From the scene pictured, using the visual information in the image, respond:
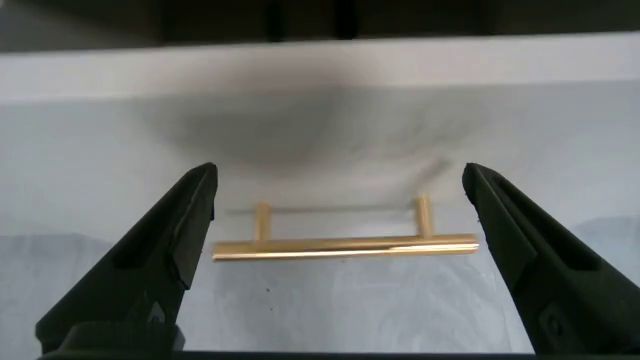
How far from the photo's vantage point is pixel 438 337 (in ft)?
1.97

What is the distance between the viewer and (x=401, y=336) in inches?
23.82

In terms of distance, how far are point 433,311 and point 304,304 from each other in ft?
0.81

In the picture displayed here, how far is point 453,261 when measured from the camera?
0.65 meters

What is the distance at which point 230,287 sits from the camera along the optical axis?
2.144 ft

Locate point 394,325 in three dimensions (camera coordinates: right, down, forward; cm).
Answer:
(14.3, 27.5, 61.3)

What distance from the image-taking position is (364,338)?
60.7 centimetres

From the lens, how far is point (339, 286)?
0.64m

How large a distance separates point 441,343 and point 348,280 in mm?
201

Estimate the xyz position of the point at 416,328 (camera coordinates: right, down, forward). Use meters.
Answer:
(0.184, 0.280, 0.609)

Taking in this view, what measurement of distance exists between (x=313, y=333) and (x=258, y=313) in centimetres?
11.3

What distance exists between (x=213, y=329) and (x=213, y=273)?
0.10 meters

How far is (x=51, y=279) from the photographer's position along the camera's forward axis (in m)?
0.67

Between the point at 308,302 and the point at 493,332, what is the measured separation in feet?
1.14

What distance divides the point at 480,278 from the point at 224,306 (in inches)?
19.86

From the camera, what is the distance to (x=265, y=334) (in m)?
0.62

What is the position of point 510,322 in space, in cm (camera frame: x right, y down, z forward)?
(36.0, 26.9, 60.7)

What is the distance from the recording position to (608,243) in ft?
2.13
